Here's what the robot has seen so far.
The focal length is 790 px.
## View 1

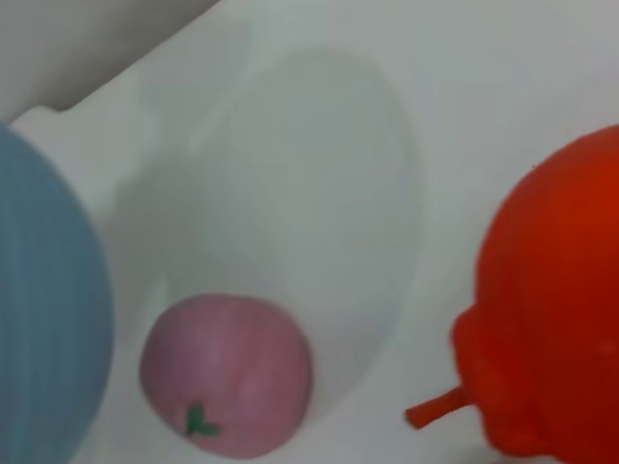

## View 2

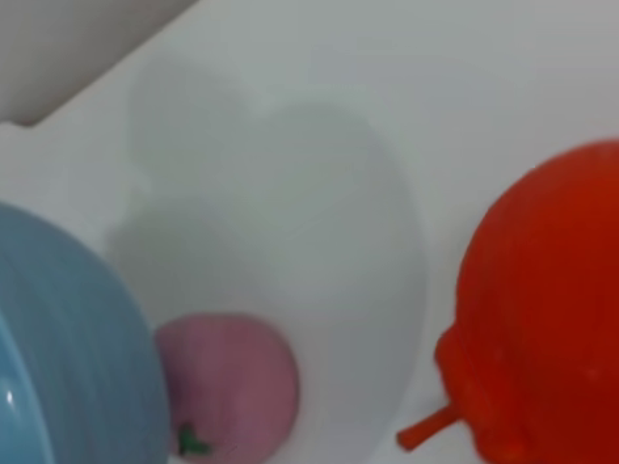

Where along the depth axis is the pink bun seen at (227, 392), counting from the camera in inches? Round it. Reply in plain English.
The depth at the pink bun seen at (227, 392) is 11 inches.

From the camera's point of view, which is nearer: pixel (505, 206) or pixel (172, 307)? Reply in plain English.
Out of pixel (505, 206) and pixel (172, 307), closest to the camera is pixel (505, 206).

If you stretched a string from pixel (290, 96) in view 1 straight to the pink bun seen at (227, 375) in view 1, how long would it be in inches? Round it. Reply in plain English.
In the real scene, pixel (290, 96) in view 1 and the pink bun seen at (227, 375) in view 1 are separated by 5 inches, point to point.

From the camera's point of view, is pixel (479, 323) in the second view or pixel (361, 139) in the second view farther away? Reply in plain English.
When pixel (361, 139) in the second view and pixel (479, 323) in the second view are compared by camera distance, the farther is pixel (361, 139) in the second view.

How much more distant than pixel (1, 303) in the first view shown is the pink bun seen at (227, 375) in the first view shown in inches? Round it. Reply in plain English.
The pink bun seen at (227, 375) in the first view shown is more remote from the camera than pixel (1, 303) in the first view shown by 3 inches.

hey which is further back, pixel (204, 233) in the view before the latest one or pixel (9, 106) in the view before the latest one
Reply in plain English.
Between pixel (204, 233) in the view before the latest one and pixel (9, 106) in the view before the latest one, the more distant from the lens is pixel (9, 106) in the view before the latest one.

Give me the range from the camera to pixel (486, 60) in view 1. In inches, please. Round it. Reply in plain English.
The distance from the camera to pixel (486, 60) in view 1 is 11 inches.

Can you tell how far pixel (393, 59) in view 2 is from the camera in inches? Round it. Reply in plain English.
The image puts pixel (393, 59) in view 2 at a depth of 12 inches.

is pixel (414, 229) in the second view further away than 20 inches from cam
no

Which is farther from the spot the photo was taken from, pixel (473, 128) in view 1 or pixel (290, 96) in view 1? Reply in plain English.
Between pixel (290, 96) in view 1 and pixel (473, 128) in view 1, the one that lies farther from the camera is pixel (290, 96) in view 1.

